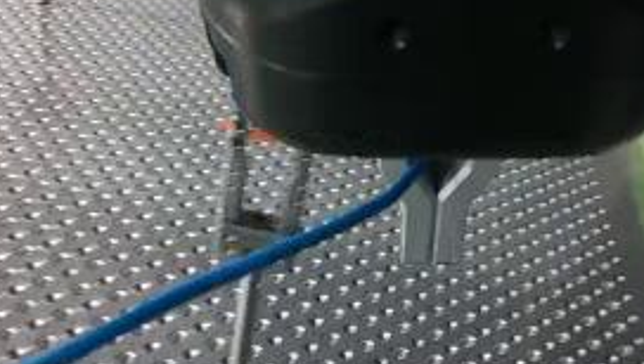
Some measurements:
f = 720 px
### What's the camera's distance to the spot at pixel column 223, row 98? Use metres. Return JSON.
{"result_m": 0.601}

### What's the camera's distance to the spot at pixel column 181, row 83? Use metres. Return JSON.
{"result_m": 0.606}

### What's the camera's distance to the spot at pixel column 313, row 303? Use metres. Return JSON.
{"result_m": 0.419}

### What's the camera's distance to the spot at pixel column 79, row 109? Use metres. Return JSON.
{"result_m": 0.551}

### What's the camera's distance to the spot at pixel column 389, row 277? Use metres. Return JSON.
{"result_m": 0.449}

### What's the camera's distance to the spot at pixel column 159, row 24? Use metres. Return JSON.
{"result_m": 0.692}

